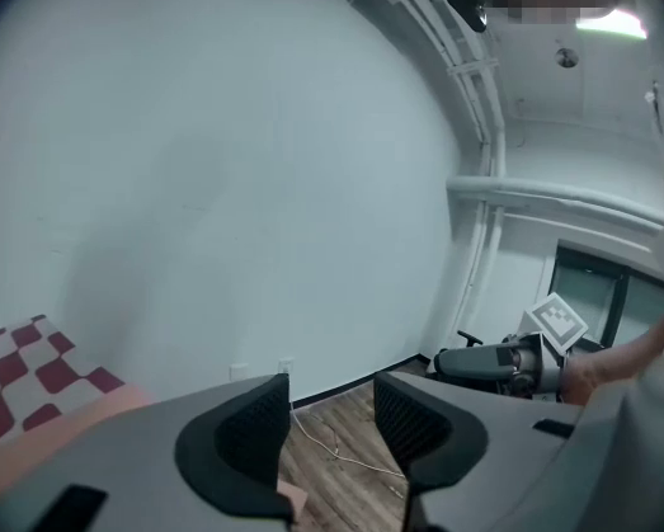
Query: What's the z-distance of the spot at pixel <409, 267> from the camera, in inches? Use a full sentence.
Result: The spot at pixel <409, 267> has a depth from the camera of 54.4in.
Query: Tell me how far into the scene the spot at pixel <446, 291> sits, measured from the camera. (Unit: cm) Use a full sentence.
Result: The z-distance from the camera to the spot at pixel <446, 291> is 179.5cm.
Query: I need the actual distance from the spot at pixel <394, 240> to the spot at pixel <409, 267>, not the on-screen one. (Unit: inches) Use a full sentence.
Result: The direct distance between the spot at pixel <394, 240> and the spot at pixel <409, 267> works out to 12.1in.
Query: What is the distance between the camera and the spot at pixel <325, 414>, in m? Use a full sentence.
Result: The z-distance from the camera to the spot at pixel <325, 414> is 0.998m.
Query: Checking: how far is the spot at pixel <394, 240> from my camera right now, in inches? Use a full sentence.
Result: The depth of the spot at pixel <394, 240> is 47.4in.
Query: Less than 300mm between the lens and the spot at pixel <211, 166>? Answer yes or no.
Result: No.
